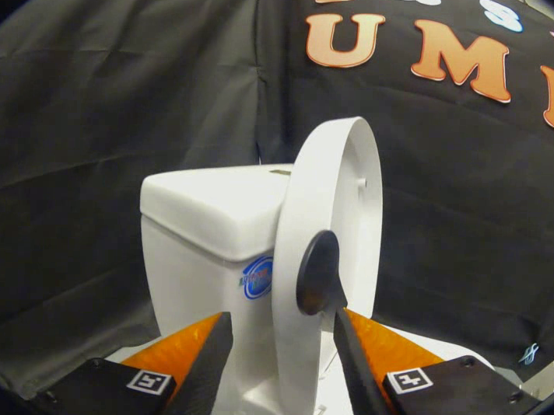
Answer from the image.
The distance between the lens and the round blue sticker at pixel (257, 277) is 0.193 m.
Between the black cloth wall at pixel (92, 120) and the tank at pixel (213, 237), the one more in the foreground is the tank.
Looking through the camera, the spot at (391, 228) is about 0.935 m away.
The spot at (463, 241) appears at a camera distance of 0.771 m.
The photo places the spot at (421, 94) at a depth of 0.752 m.
From the look of it, the spot at (445, 209) is 0.797 m from the camera.
